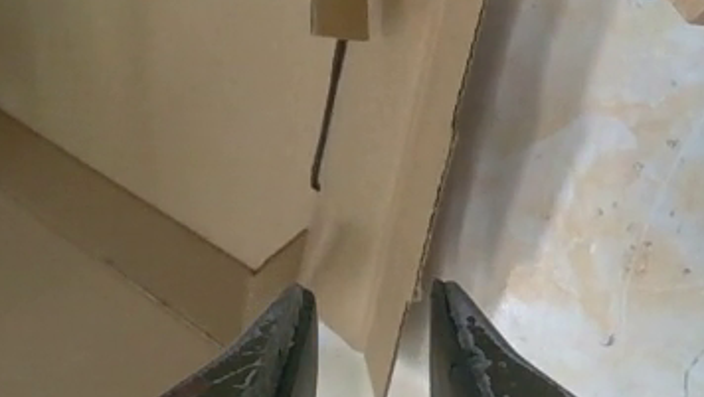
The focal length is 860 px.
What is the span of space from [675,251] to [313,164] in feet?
0.380

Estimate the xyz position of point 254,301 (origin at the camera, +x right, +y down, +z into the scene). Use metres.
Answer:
(-0.032, 0.034, 0.286)

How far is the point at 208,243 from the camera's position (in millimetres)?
309

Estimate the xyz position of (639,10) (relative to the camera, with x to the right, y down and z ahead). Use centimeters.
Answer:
(6.6, -4.3, 19.3)

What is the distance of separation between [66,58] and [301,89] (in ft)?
0.384

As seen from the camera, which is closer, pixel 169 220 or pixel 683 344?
pixel 683 344

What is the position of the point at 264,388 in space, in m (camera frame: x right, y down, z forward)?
(-0.010, 0.021, 0.097)

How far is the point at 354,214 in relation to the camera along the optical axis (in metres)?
0.256

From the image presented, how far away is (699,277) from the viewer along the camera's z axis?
0.628 ft

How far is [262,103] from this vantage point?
0.276 m

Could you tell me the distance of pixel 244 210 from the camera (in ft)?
0.962

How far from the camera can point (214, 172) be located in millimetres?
297

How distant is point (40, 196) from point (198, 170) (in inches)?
2.57

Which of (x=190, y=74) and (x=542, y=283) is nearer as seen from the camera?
(x=542, y=283)

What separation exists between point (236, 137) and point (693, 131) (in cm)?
15.1

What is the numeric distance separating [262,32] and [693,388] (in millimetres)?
161

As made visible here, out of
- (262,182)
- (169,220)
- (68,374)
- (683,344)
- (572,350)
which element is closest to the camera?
(683,344)

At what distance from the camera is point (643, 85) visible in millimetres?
195

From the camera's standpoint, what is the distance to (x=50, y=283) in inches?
11.30

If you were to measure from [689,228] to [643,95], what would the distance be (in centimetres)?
3.2

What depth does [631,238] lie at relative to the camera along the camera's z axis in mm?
202

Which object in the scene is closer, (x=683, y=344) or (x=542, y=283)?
(x=683, y=344)

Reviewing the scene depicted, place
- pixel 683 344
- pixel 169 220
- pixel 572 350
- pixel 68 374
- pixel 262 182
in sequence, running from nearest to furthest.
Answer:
pixel 683 344
pixel 572 350
pixel 68 374
pixel 262 182
pixel 169 220
